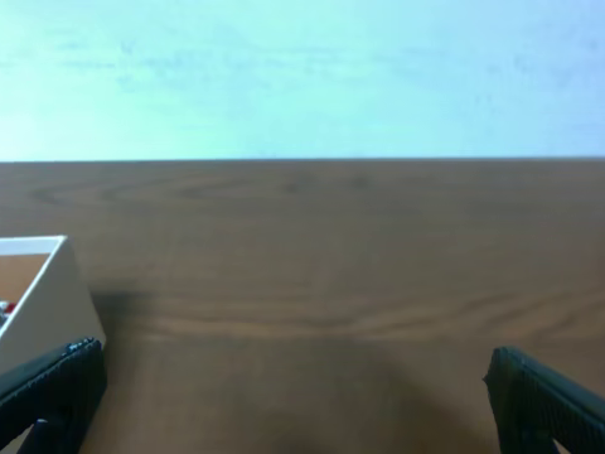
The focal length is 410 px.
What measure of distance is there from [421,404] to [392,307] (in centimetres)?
9.3

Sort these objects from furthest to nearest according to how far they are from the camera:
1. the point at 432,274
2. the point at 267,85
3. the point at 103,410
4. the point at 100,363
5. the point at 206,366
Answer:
the point at 267,85 → the point at 432,274 → the point at 206,366 → the point at 103,410 → the point at 100,363

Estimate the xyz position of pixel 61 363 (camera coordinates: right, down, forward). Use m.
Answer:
(-0.047, 0.027, 0.078)

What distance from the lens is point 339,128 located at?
590 mm

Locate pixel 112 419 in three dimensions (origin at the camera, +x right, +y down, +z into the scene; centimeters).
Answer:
(-12.6, 12.8, 26.7)

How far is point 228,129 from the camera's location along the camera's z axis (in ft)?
1.93

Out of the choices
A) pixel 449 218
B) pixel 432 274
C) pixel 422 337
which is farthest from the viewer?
pixel 449 218

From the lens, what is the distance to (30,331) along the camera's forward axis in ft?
0.72

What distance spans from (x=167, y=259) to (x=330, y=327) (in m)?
0.18

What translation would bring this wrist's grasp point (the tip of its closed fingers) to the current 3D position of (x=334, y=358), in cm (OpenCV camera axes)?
(2.7, 6.5, 21.5)

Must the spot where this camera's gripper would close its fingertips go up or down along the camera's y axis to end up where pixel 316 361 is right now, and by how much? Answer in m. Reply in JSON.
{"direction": "down", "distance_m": 0.067}

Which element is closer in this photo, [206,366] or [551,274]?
[206,366]

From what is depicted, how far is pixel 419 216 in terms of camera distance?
18.99 inches

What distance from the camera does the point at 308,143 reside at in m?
0.60

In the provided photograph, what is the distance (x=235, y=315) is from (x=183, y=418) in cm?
9.6

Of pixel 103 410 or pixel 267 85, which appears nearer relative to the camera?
pixel 103 410

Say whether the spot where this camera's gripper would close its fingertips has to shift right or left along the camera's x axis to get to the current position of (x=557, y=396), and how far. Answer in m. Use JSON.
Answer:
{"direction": "right", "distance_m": 0.047}

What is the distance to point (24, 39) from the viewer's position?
51.7 cm

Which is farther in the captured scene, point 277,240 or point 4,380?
point 277,240

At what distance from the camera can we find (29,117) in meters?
0.57

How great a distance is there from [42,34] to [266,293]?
457 mm

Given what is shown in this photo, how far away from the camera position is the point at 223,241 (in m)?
0.44

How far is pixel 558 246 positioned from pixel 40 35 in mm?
669

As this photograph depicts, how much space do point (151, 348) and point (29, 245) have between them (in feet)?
0.38

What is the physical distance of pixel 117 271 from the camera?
1.298 feet

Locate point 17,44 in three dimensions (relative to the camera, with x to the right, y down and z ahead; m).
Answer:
(-0.374, -0.239, 0.520)

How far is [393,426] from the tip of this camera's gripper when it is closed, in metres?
0.20
